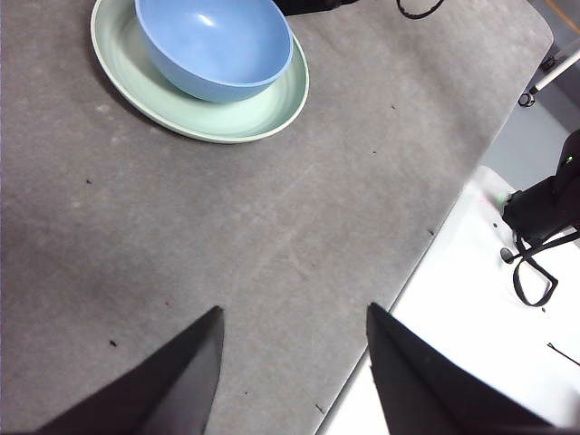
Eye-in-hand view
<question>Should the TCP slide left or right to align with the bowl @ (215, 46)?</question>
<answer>left</answer>
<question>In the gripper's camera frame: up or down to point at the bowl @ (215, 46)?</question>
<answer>up</answer>
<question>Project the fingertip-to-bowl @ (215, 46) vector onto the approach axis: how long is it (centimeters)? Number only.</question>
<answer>35</answer>
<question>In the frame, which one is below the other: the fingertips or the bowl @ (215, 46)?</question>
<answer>the fingertips</answer>
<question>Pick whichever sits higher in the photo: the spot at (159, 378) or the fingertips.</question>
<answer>the fingertips</answer>
